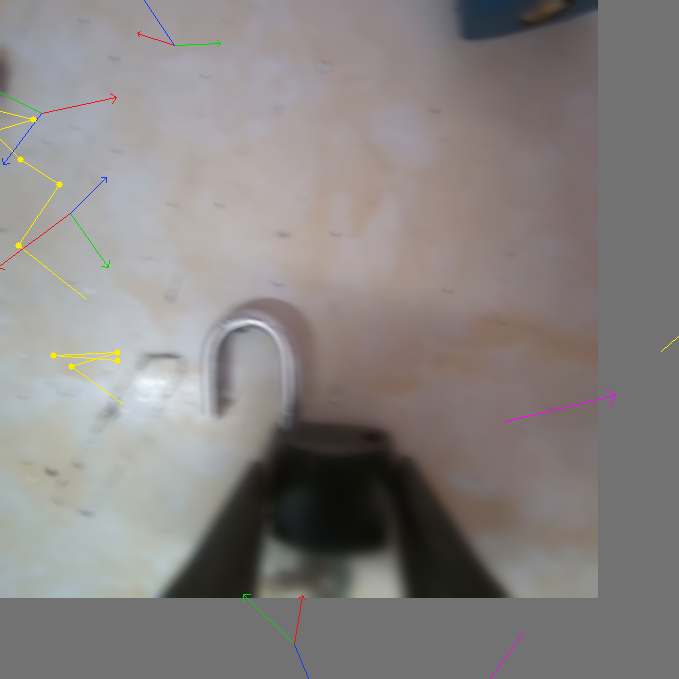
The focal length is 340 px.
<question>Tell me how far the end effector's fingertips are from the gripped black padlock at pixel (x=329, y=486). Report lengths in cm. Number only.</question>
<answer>1.2</answer>
